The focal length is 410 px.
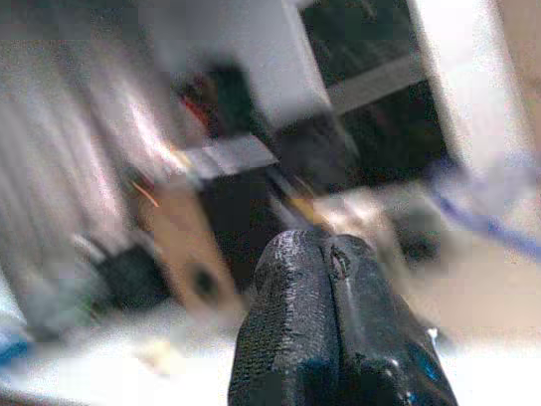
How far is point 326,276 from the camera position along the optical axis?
0.075 metres

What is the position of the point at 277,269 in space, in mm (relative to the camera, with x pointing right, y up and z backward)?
(1, -12, -74)

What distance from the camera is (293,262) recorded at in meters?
0.075

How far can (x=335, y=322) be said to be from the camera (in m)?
0.065

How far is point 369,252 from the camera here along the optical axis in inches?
3.21

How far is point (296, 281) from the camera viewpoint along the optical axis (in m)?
0.070

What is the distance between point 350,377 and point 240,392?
16mm

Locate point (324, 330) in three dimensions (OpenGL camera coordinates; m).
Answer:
(0.008, -0.020, -0.061)

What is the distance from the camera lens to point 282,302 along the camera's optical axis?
0.065 metres

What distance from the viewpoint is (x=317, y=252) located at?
8.2cm

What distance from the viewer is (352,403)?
0.191 feet

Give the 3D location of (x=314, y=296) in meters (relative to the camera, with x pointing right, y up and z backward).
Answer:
(0.007, -0.016, -0.066)

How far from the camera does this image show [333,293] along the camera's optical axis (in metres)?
0.071
